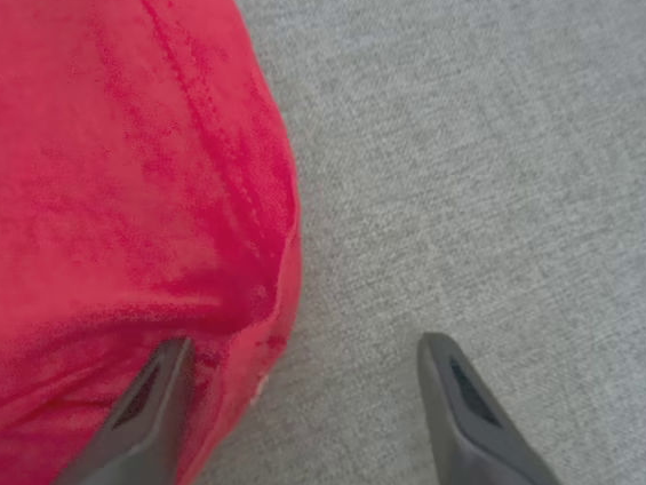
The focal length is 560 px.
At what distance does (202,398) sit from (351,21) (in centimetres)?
9.3

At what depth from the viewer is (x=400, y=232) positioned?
122 mm

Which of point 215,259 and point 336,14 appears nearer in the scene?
point 215,259

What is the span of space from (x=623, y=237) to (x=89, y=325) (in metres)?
0.116

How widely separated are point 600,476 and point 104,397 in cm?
10.3

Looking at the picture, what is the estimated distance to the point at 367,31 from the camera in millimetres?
139

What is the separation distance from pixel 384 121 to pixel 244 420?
0.072m

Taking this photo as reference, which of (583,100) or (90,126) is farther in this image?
(583,100)

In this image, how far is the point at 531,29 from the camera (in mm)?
146

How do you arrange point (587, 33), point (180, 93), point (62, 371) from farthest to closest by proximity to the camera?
point (587, 33), point (180, 93), point (62, 371)

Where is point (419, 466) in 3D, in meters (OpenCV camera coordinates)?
(0.020, 0.045, 0.108)

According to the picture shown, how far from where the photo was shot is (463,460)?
3.07 inches

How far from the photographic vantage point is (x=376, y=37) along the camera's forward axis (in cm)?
13.9

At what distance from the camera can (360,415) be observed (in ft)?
0.358

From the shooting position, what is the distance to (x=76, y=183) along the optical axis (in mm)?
115

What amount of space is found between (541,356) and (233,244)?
0.229 ft

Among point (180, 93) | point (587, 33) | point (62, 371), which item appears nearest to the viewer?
point (62, 371)

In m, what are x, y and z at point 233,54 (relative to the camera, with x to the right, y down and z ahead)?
(-0.019, -0.039, 0.126)

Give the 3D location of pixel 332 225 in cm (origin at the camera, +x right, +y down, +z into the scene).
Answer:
(0.2, -0.3, 12.1)

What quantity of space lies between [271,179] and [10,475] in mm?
76

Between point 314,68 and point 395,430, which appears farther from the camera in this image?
point 314,68

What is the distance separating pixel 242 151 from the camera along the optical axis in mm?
123

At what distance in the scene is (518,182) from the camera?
130 mm
